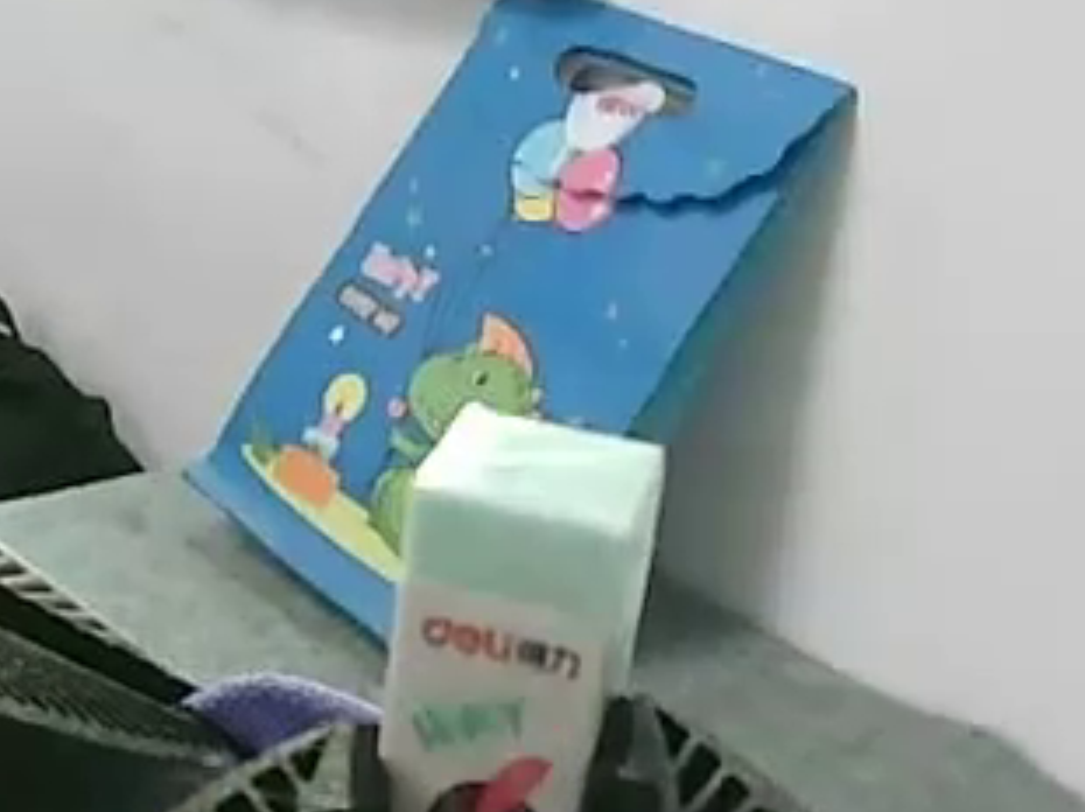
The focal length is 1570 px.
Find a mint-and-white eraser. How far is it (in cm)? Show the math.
Pixel: (498, 757)
Edge pixels: (385, 768), (578, 805)
Size in the image = √((578 - 385)² + (805 - 768)²) = 197 px
True size ≈ 1.5 cm
Distance = focal length × true size / size in the image = 1570 × 1.5 / 197 = 12.0 cm
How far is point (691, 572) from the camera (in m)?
0.643
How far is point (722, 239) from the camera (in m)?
0.544
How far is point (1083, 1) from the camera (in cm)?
49.0
